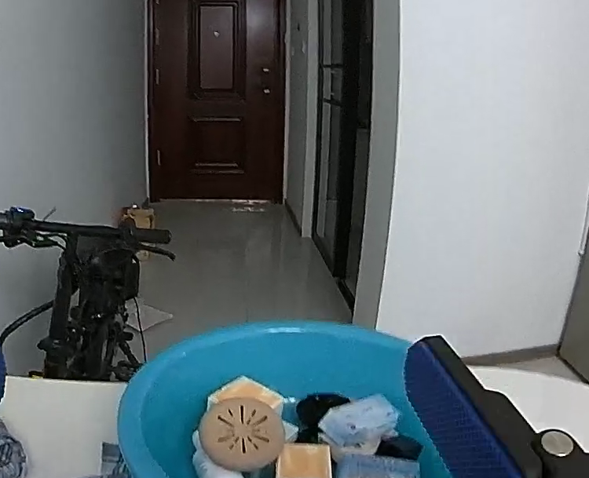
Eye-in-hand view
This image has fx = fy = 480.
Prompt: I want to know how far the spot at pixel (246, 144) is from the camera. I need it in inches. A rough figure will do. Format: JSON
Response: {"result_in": 165}

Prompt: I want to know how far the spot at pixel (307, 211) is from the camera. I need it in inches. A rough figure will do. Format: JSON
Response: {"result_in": 140}

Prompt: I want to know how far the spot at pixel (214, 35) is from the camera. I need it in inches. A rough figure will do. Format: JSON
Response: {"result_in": 151}

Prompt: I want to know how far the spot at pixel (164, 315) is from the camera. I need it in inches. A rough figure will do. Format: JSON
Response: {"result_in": 88}

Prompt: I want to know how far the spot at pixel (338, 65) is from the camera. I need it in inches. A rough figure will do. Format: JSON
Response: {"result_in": 104}

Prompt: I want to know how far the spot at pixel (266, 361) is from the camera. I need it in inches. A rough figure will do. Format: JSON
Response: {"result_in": 22}

